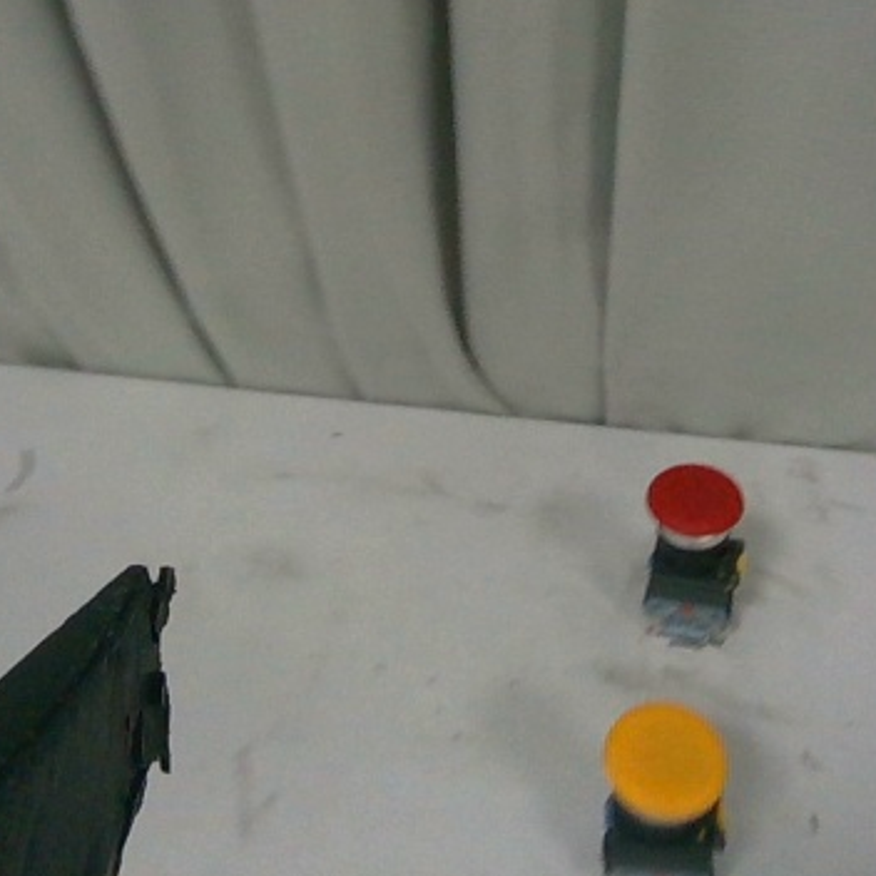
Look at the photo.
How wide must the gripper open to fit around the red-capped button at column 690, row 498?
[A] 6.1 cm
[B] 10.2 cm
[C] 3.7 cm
[C]
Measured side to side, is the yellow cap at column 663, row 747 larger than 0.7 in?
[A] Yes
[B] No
[A]
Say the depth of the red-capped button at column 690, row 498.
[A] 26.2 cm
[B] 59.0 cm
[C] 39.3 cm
[C]
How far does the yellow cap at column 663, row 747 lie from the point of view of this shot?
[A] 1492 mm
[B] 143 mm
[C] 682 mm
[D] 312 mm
[D]
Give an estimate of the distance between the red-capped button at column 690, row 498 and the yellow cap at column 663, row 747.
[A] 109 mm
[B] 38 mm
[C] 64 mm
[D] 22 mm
[A]
